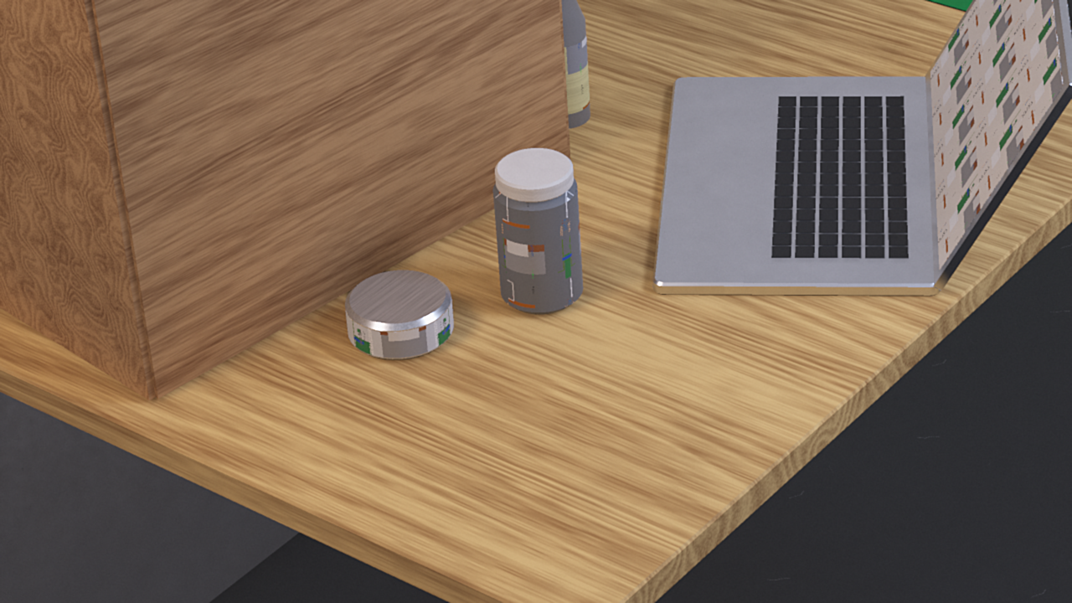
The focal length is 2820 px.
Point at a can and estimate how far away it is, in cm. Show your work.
Position in the image: (399, 315)
Edge pixels: (347, 320), (452, 310)
Apparent size = √((452 − 347)² + (320 − 310)²) = 105 px
Physical size ≈ 8.3 cm
Distance = focal length × physical size ÷ apparent size = 2820 × 8.3 ÷ 105 = 222.9 cm
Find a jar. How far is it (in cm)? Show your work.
Position in the image: (538, 231)
Edge pixels: (532, 148), (542, 313)
Apparent size = √((542 − 532)² + (313 − 148)²) = 165 px
Physical size ≈ 13.3 cm
Distance = focal length × physical size ÷ apparent size = 2820 × 13.3 ÷ 165 = 227.3 cm
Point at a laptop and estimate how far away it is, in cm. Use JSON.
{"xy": [858, 164], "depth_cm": 241.9}
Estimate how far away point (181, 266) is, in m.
2.172
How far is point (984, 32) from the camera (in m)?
2.419
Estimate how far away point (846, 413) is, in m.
2.165
